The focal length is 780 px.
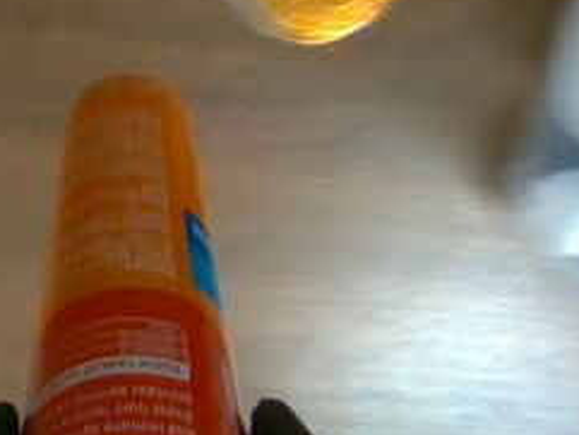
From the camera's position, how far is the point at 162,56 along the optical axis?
0.257m

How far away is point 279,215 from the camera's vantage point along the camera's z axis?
0.961 ft

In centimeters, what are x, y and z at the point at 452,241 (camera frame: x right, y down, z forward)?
(6.1, 0.9, 31.8)

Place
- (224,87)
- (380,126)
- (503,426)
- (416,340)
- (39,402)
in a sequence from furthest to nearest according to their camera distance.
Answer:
(503,426) → (416,340) → (380,126) → (224,87) → (39,402)

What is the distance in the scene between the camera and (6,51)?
24.0cm

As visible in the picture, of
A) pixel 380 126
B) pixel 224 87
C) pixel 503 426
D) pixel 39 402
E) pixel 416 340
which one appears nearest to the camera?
pixel 39 402

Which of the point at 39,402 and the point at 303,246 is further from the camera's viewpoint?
the point at 303,246

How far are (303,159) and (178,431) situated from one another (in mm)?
210

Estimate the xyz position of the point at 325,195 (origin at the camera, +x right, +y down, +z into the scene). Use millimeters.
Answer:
(12, -8, 295)

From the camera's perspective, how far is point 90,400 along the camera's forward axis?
0.083 metres

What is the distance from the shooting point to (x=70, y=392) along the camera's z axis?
0.085 metres

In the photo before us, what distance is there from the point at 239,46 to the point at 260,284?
0.303 feet

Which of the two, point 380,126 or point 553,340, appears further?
point 553,340

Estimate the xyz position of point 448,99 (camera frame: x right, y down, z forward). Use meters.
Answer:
(0.055, -0.042, 0.292)

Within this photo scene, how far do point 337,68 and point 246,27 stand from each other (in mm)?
36

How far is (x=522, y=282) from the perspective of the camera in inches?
13.21

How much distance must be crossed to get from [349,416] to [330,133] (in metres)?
0.127

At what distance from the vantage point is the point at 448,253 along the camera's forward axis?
0.320 metres

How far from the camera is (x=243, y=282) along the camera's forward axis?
0.300m

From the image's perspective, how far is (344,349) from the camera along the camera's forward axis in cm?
32.6

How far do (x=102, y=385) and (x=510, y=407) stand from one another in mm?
307

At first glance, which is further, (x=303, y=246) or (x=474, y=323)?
(x=474, y=323)
